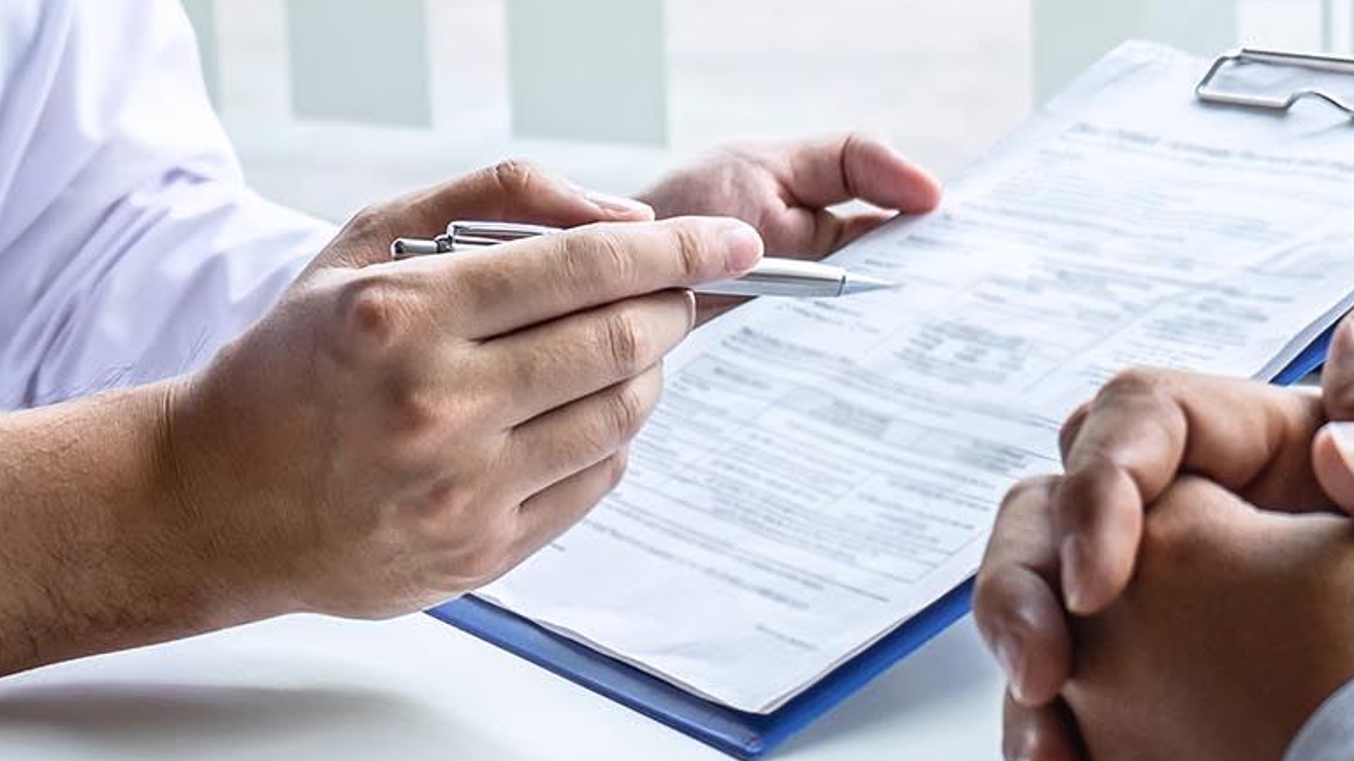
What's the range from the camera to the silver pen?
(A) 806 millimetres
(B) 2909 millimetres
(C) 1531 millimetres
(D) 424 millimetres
(A) 806 millimetres

